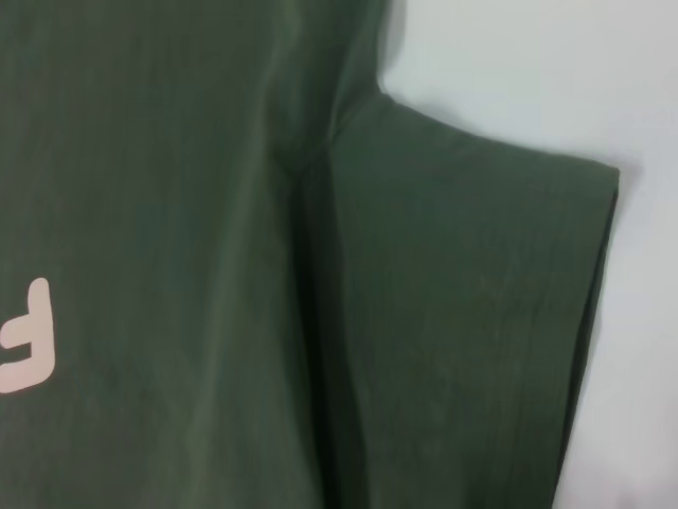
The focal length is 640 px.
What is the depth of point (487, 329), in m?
0.206
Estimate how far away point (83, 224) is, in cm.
28.5
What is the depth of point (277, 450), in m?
0.208
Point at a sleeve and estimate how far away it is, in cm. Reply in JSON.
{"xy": [456, 244], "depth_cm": 21.5}
